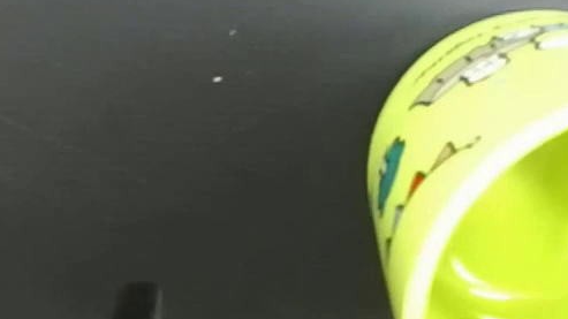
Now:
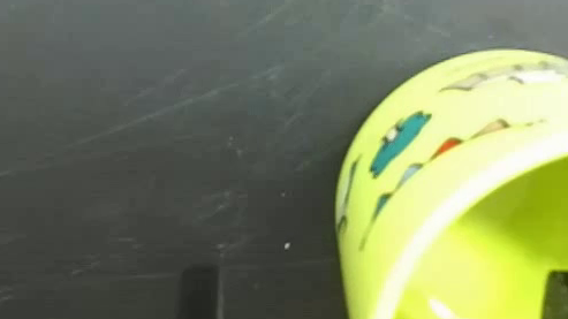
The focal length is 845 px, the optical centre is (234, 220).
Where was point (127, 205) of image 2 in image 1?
out of view
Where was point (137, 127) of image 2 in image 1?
out of view
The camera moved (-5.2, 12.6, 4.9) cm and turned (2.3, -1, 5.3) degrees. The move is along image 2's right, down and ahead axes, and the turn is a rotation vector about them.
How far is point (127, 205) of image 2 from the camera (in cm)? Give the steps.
In image 1: out of view, so can't triangulate
Depth: about 23.2 cm
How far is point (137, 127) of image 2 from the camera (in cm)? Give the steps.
In image 1: out of view, so can't triangulate
Depth: about 22.4 cm
